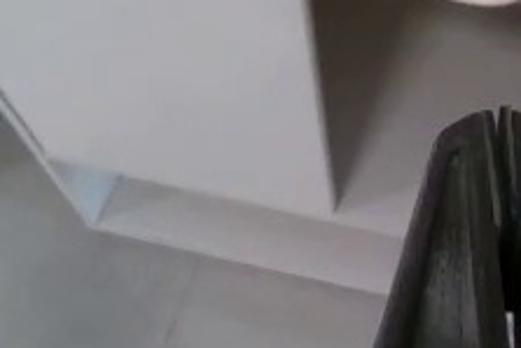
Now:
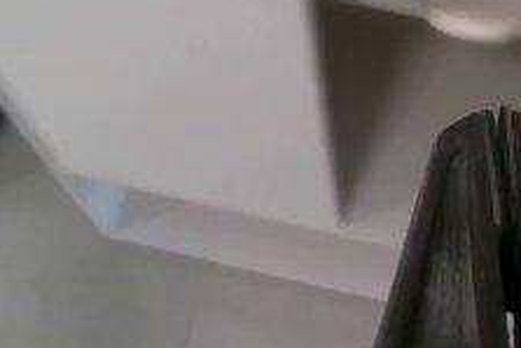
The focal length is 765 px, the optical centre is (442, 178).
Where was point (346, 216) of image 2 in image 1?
[342, 201]
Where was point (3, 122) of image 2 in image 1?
out of view
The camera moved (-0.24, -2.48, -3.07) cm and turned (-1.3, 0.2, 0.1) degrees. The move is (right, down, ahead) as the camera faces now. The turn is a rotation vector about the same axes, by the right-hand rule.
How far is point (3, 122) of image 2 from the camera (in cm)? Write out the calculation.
Match in image 1: out of view, so can't triangulate
Depth ≈ 85.5 cm
